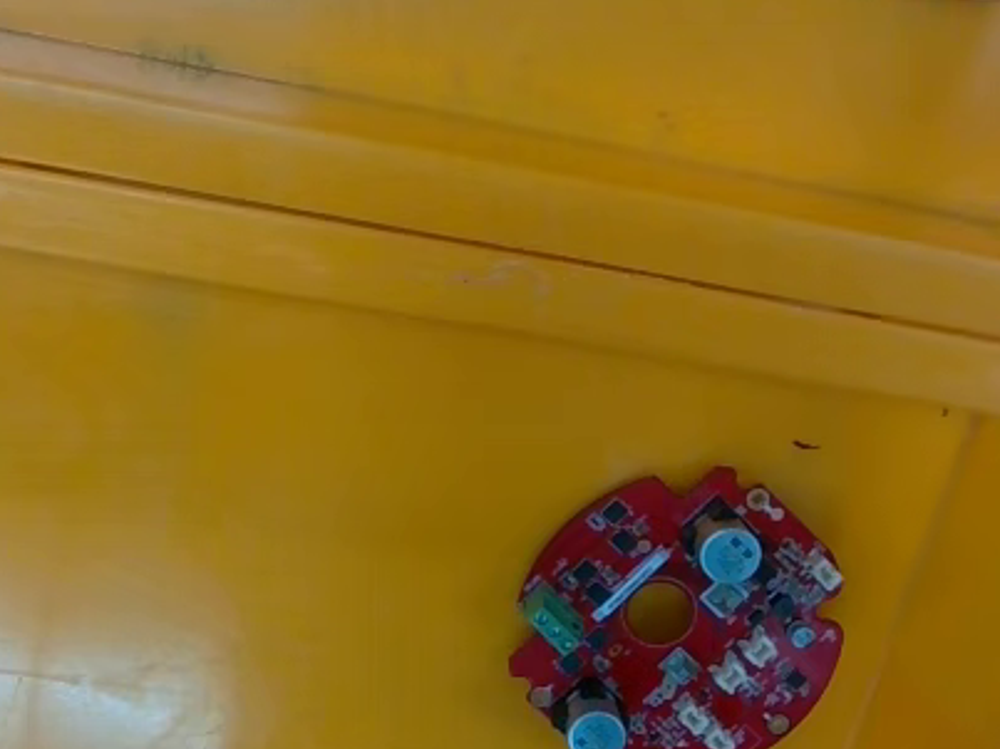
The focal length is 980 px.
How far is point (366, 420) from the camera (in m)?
0.26
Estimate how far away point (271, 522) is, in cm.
27.0
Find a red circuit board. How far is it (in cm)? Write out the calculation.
Location: (748, 665)
Edges: (612, 695), (792, 514)
Apparent span = √((792 - 612)² + (695 - 514)²) = 255 px
Actual span ≈ 7.3 cm
Depth = focal length · actual span / apparent span = 980 · 7.3 / 255 = 28.1 cm
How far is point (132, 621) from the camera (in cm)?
27.7
